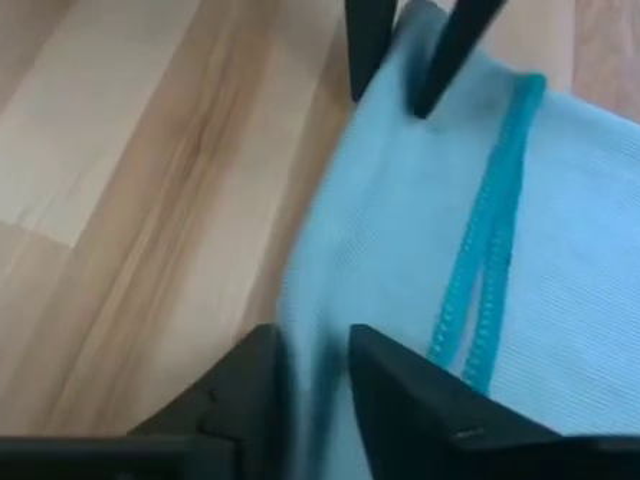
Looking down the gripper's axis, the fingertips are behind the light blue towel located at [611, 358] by 0.5 inches.
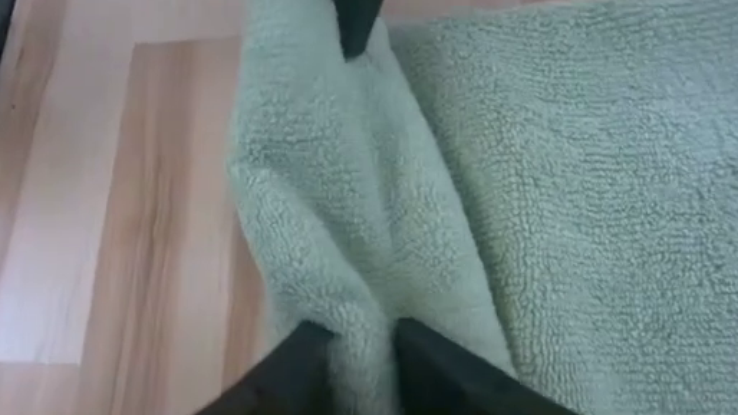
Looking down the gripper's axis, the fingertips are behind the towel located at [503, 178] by 1.2 inches.
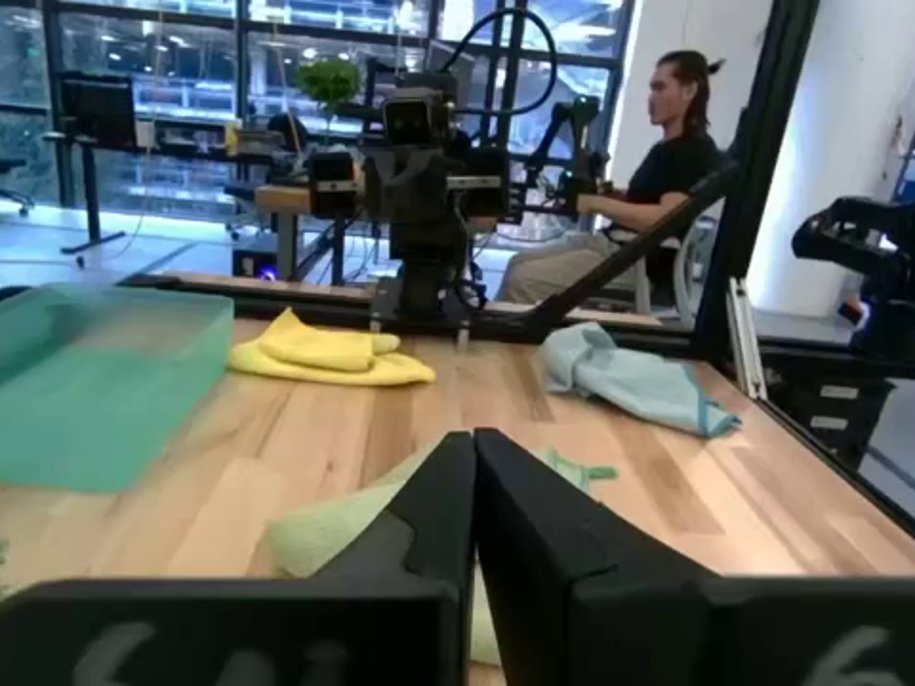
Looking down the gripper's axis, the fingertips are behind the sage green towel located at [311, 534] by 8.2 inches.
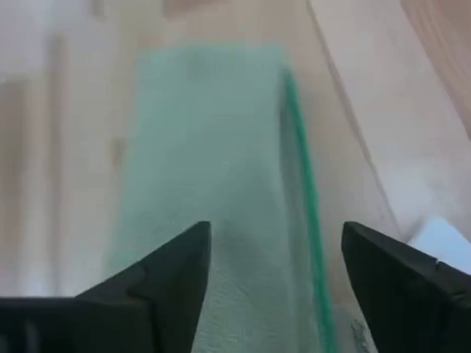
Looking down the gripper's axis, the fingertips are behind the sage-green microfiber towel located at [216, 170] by 2.3 inches.
